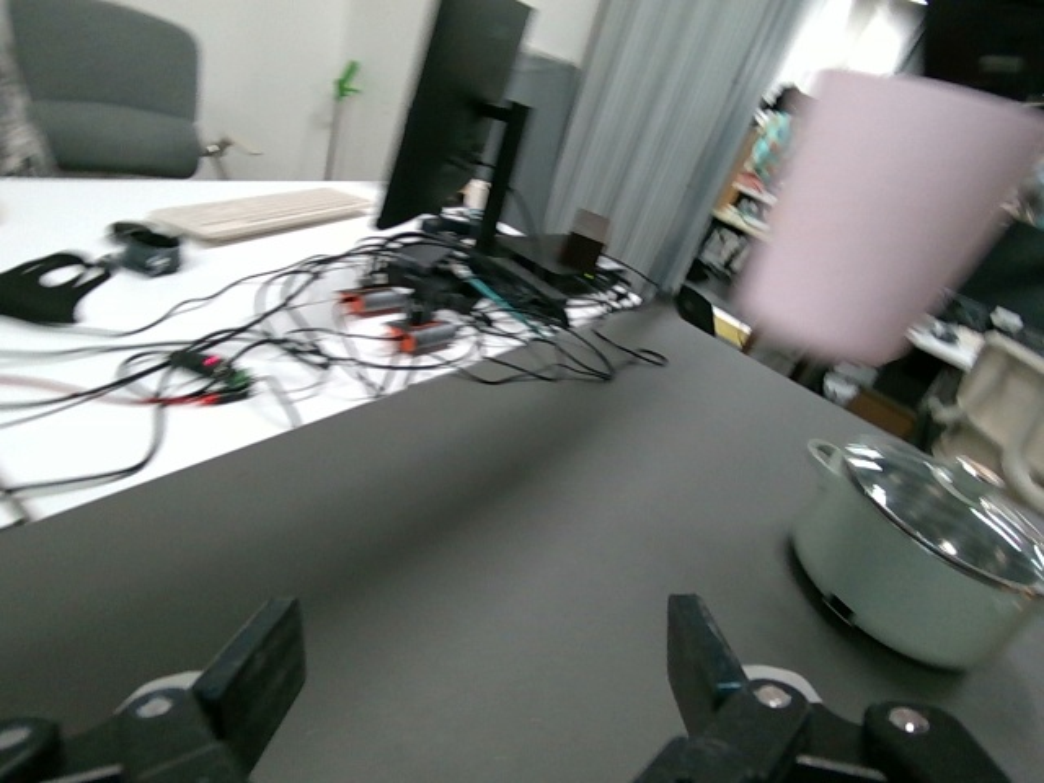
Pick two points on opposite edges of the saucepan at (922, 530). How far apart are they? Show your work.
Physical size ≈ 20.8 cm
Edge pixels: (863, 629), (961, 467)
Size in the image = √((961 − 863)² + (629 − 467)²) = 189 px
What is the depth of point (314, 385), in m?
0.752
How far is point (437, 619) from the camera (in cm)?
53.1
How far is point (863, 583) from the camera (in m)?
0.656
